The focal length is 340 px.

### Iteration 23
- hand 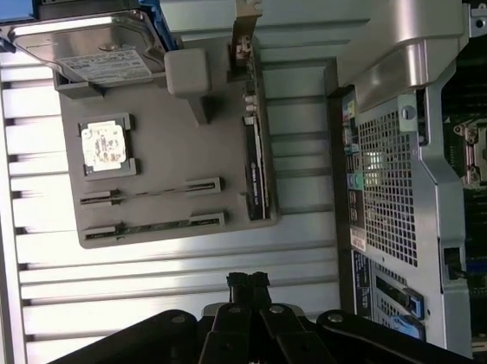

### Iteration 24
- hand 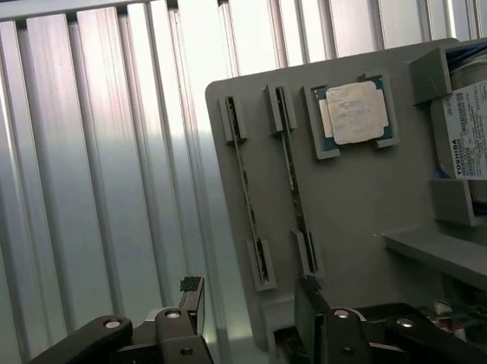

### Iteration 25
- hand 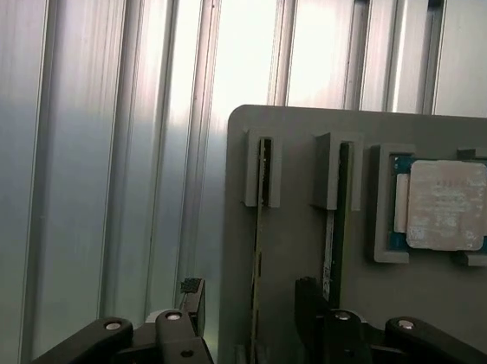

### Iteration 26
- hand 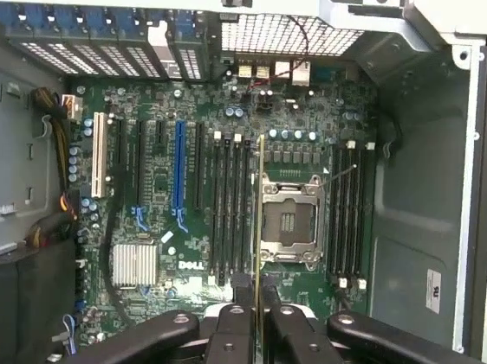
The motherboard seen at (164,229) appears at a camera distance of 14.1 inches.
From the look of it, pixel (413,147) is 12.0 inches from the camera.
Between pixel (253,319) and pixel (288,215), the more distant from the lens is pixel (288,215).
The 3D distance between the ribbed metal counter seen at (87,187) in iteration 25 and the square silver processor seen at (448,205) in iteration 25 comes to 7.1 inches.
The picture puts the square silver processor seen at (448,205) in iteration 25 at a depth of 6.5 inches.
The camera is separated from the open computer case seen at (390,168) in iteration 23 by 10.4 inches.
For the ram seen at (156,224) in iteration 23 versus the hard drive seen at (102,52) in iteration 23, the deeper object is the ram.
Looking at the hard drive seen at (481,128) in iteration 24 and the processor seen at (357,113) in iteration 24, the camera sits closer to the hard drive.
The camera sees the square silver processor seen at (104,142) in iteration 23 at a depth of 13.5 inches.
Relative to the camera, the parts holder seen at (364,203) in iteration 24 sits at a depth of 10.6 inches.
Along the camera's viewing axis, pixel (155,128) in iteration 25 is 7.0 inches out.
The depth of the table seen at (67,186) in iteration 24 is 10.4 inches.
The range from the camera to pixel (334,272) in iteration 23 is 14.8 inches.
